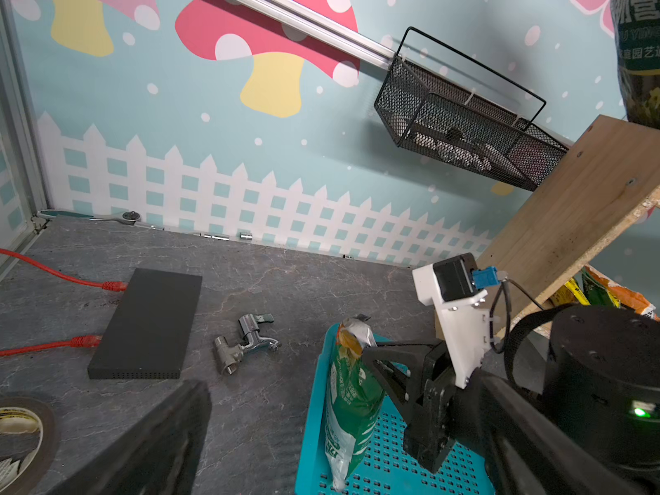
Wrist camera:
- what depth is the wooden shelf near 571,205 at
Round it. Don't use digits.
- sixteen inches
- how much further is the surface at 185,85 than the surface at 333,419 from the cam
Round it. Don't use digits.
- six inches
- Measure the straight-line distance from the small green fertilizer bag near 349,403 to the wooden shelf near 571,205. Round it. Don't use digits.
- seventeen inches
- camera distance: the surface at 540,199 less than the small green fertilizer bag near 349,403? Return a boolean.
- false
